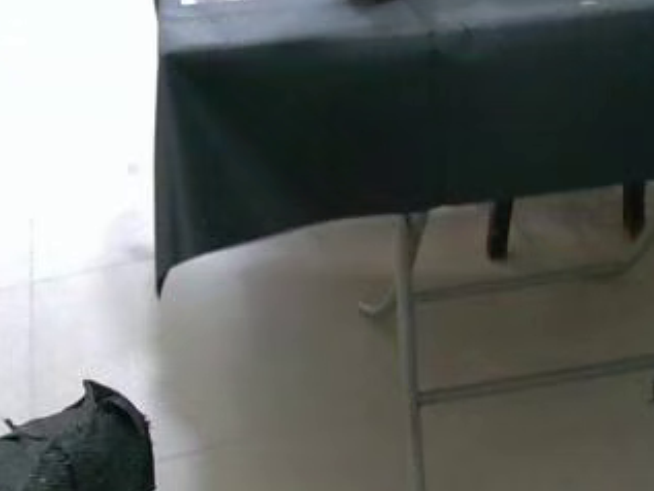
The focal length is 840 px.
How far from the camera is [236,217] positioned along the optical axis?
1.433 ft

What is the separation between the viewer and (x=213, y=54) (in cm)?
41.5

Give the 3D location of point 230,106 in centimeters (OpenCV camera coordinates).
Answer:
(-4.7, -6.7, 41.9)

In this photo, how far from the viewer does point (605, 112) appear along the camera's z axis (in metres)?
0.444

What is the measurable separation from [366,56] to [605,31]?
0.407 feet

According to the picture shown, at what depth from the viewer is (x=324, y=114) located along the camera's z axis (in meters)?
0.427

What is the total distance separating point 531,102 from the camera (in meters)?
0.439

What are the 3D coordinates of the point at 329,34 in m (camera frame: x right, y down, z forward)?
(0.001, -0.103, 0.422)

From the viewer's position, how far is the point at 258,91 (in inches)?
16.53

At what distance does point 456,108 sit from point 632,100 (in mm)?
95

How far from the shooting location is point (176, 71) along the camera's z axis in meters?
0.412

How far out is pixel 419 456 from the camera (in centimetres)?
100.1

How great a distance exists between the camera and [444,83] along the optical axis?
429mm

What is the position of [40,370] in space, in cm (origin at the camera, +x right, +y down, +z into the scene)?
(-47.6, 20.9, 139.3)
